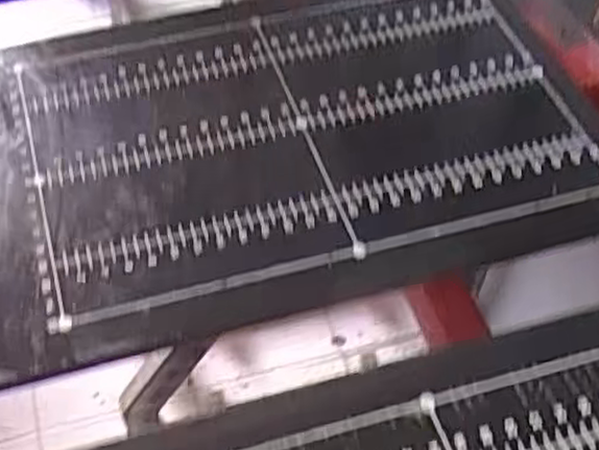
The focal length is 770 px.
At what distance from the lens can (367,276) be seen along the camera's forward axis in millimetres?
671

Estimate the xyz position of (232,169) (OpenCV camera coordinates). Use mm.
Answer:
(-65, -52, 746)

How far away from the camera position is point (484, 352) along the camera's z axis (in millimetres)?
593

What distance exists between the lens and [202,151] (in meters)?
0.75

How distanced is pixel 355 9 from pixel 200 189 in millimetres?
292

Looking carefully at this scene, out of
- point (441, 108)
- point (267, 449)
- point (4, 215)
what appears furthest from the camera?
point (441, 108)

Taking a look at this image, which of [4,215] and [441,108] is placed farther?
[441,108]

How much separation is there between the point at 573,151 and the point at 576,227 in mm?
85

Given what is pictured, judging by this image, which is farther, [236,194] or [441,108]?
[441,108]

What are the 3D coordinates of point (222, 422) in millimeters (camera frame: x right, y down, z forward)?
(-57, 146, 560)

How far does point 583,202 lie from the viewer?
71.0cm

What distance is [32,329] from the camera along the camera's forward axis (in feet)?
2.00

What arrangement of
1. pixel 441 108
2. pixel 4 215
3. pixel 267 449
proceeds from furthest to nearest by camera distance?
pixel 441 108 → pixel 4 215 → pixel 267 449

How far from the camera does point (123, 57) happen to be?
0.85m

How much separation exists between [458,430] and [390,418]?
0.05m

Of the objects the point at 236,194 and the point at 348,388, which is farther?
the point at 236,194

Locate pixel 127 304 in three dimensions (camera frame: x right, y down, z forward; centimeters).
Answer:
(-14.1, 6.5, 62.7)

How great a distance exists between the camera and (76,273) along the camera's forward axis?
64.8 cm

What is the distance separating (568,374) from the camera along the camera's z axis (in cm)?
59.2

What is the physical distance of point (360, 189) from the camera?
2.328 feet

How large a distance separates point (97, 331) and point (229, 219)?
0.497 feet

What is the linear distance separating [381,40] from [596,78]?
0.762ft

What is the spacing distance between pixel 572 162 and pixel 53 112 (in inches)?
20.15
